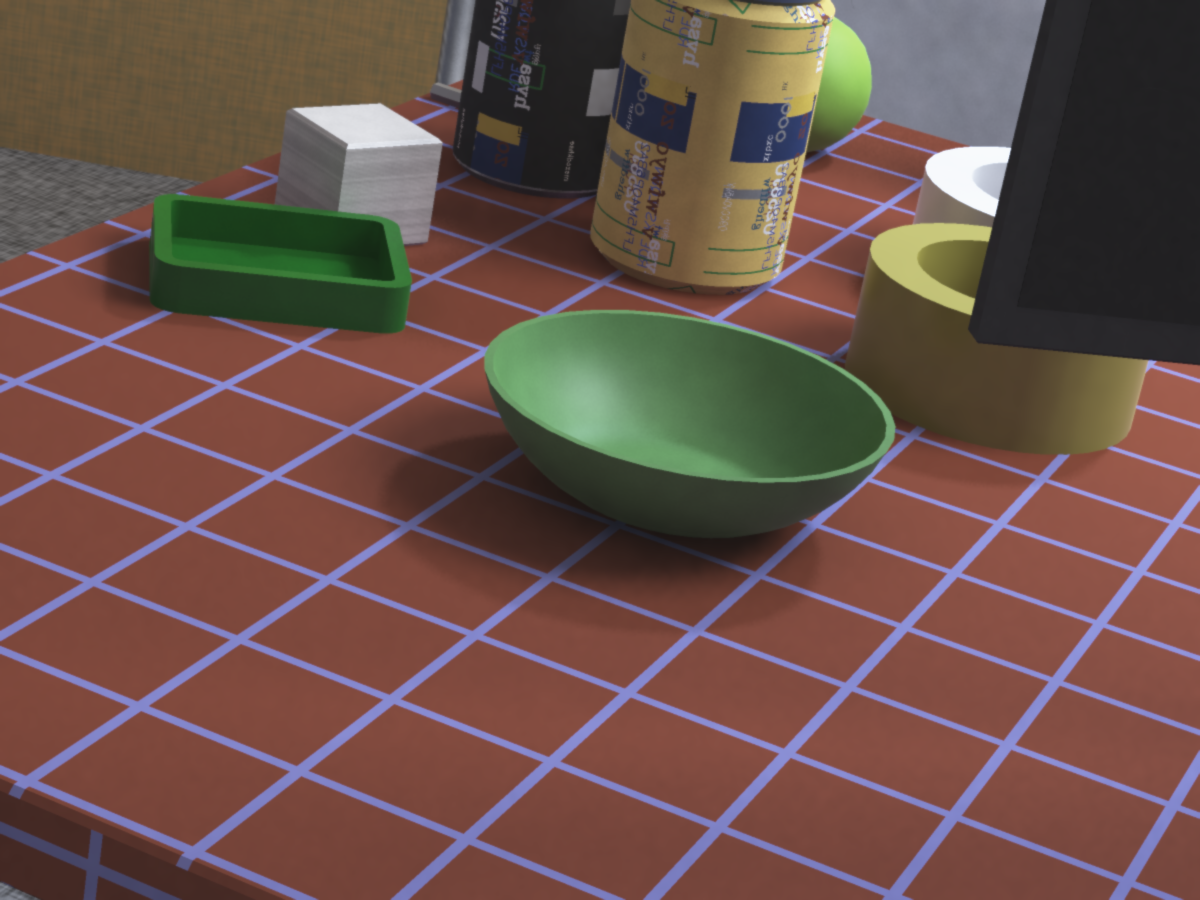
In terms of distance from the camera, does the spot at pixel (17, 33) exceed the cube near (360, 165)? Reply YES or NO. YES
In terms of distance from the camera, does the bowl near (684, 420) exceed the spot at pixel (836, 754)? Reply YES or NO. YES
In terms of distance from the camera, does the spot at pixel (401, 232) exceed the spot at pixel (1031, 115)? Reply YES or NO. YES
